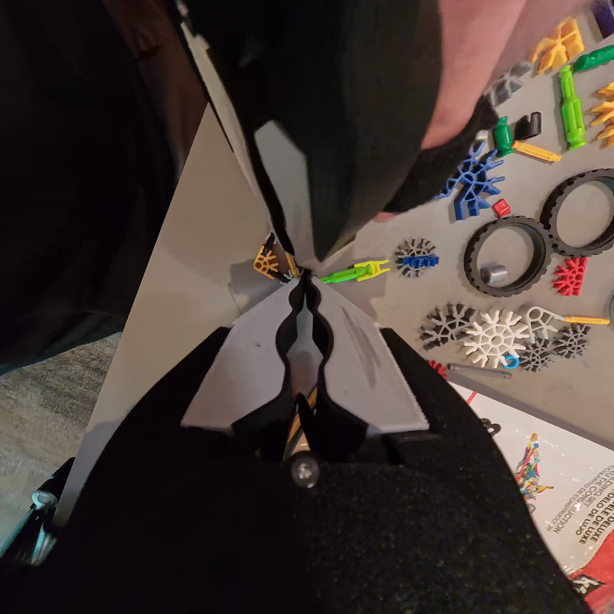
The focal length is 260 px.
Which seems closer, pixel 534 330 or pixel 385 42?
pixel 385 42

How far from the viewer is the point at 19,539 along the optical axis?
242 millimetres

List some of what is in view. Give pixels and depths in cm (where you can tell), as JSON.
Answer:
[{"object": "orange connector", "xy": [265, 264], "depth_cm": 15.3}, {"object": "booklet", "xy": [548, 482], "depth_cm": 18.4}, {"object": "yellow clip", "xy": [367, 271], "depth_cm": 14.6}, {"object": "blue connector", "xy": [471, 182], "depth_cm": 13.4}, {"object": "white snowflake connector", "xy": [495, 337], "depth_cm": 16.2}, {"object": "grey connector", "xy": [288, 275]}]

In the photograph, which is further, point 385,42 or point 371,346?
point 371,346

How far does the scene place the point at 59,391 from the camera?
1031mm

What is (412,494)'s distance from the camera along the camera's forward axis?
4.8 cm

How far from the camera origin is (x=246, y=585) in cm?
3.8

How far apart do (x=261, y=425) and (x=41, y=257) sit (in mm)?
191

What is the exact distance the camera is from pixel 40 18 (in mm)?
129

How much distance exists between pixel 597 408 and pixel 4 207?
375 millimetres

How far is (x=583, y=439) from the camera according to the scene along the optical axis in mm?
169

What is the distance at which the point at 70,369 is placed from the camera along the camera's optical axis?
0.998 metres

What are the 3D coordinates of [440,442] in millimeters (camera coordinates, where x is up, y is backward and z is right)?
(-32, -61, 32)

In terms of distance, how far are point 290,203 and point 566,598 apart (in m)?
0.094

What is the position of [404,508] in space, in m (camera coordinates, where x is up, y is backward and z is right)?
(-0.036, -0.046, 0.018)

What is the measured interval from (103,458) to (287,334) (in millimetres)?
62

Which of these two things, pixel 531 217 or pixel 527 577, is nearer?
pixel 527 577

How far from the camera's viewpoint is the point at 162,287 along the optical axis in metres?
0.160
